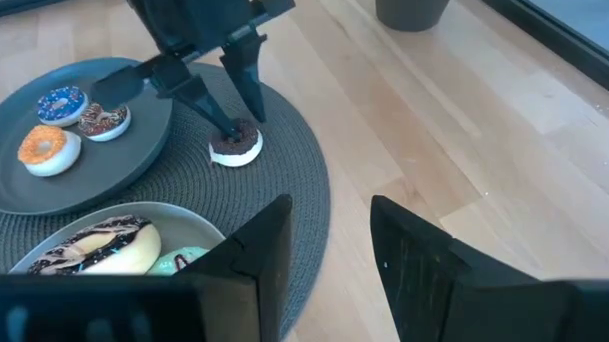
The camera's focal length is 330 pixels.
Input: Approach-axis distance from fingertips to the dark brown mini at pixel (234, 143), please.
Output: approx. 19.6 centimeters
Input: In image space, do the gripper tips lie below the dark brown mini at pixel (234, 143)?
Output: yes
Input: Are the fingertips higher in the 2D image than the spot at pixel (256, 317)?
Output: yes
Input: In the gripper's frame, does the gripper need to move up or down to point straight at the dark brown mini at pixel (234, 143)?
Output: down
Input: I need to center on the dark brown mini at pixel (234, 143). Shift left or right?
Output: left
